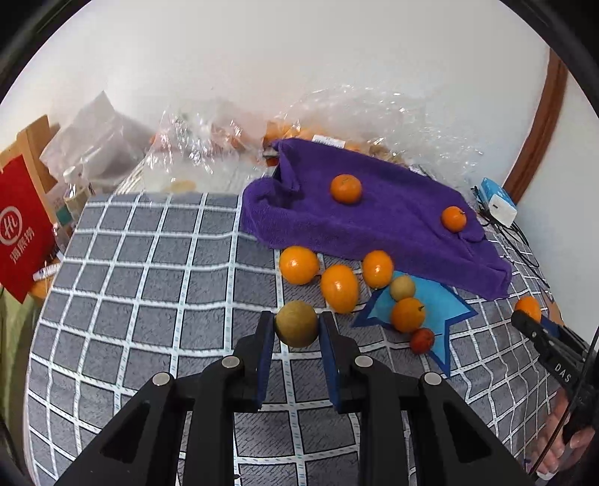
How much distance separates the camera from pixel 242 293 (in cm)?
18.3

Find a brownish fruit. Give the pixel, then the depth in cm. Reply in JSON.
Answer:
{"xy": [297, 323], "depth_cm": 10.7}

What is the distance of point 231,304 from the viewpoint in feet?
0.570

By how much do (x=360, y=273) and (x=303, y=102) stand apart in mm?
328

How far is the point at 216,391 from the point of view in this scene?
58 millimetres

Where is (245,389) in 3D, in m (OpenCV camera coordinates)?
(-0.016, 0.042, 0.065)

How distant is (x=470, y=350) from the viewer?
17.7 centimetres

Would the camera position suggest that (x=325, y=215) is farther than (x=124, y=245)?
Yes

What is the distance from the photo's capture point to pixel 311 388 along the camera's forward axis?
0.470 ft

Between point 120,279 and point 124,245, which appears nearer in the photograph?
point 120,279

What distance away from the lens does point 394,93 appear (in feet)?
1.189

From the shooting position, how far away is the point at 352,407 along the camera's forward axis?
0.062 m

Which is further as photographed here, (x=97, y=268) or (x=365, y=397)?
(x=97, y=268)

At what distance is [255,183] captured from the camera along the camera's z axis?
0.675 ft

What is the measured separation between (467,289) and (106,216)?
448mm

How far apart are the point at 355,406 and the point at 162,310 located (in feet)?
0.532

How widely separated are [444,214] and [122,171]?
0.621 metres

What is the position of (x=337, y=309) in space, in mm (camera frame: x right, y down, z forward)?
(33, 41, 181)
